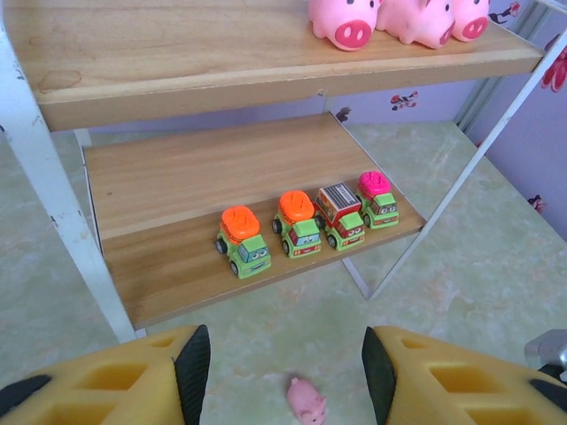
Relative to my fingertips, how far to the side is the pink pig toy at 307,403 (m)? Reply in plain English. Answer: The left-right offset of the pink pig toy at 307,403 with respect to the end effector is 0.021 metres to the right.
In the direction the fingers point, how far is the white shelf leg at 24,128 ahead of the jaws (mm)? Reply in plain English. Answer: In the gripper's forward direction, the gap from the tips to the white shelf leg at 24,128 measures 36 millimetres.
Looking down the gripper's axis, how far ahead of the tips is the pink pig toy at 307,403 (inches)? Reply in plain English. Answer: Looking down the gripper's axis, the fingertips are behind the pink pig toy at 307,403 by 5.6 inches.
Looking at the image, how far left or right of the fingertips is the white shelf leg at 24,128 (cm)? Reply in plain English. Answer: Lining my fingers up with the white shelf leg at 24,128 takes a sideways move of 8.2 centimetres to the left.
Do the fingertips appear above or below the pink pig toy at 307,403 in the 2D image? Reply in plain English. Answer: The fingertips appear above the pink pig toy at 307,403 in the 2D image.
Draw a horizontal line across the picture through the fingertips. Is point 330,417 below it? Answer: Yes.
